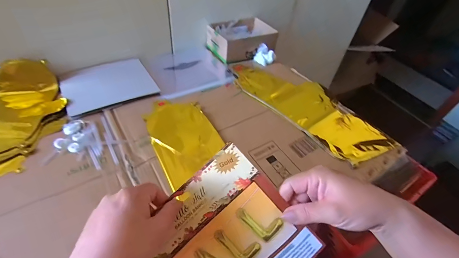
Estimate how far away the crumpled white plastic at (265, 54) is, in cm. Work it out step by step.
Opposite edges: (257, 48), (274, 60)
True span ≈ 6.3 cm
Span in pixels = √((274 - 257)² + (60 - 48)²) = 21 px
Focal length ≈ 240 px
Distance = focal length · true span / span in pixels = 240 · 6.3 / 21 = 72.0 cm
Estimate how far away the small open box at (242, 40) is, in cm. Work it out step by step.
Opposite edges: (206, 46), (278, 34)
True span ≈ 22.4 cm
Span in pixels = √((278 - 206)² + (46 - 34)²) = 73 px
Distance = focal length · true span / span in pixels = 240 · 22.4 / 73 = 73.6 cm
